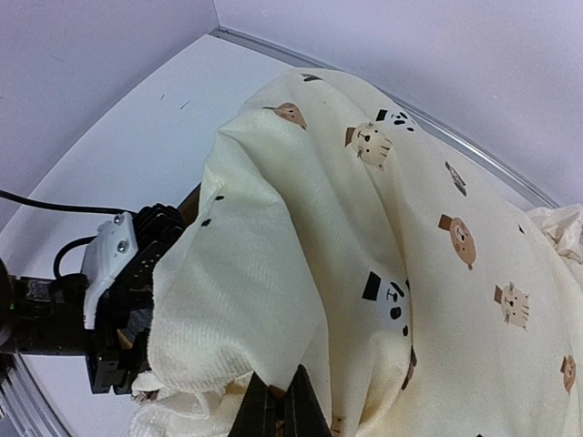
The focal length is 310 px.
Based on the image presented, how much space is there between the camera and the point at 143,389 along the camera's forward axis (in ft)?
0.610

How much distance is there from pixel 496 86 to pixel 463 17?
0.368ft

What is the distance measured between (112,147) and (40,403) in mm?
454

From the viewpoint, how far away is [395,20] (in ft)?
1.268

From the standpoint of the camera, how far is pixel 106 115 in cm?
54.1

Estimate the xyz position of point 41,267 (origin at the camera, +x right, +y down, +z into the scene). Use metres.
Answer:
(-0.410, 0.081, 0.412)

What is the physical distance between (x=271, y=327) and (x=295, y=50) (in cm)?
62.5

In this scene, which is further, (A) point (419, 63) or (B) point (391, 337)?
(A) point (419, 63)

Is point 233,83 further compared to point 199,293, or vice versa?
point 233,83

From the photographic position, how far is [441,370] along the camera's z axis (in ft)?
0.541

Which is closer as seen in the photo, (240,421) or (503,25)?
(240,421)

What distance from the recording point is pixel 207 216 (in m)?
0.123

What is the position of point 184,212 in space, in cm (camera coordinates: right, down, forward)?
(-10.1, -0.6, 30.1)

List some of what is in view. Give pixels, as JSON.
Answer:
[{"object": "cream cover", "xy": [364, 228]}]

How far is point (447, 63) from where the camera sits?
1.265 feet

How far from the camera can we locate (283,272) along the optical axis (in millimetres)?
99

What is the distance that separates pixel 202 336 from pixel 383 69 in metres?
0.528

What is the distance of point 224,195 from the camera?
13.6cm
